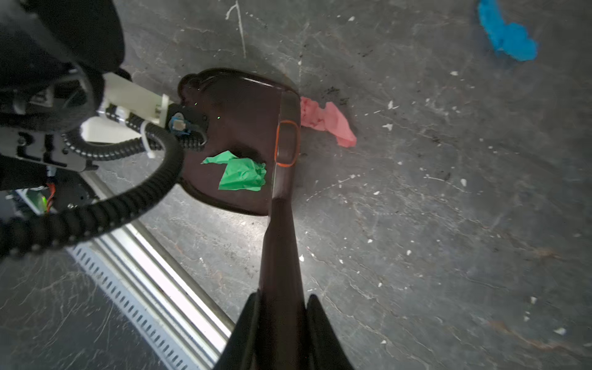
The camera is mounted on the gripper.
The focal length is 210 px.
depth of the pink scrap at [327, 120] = 274 mm
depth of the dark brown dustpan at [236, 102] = 280 mm
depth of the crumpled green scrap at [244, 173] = 266 mm
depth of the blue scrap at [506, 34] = 227 mm
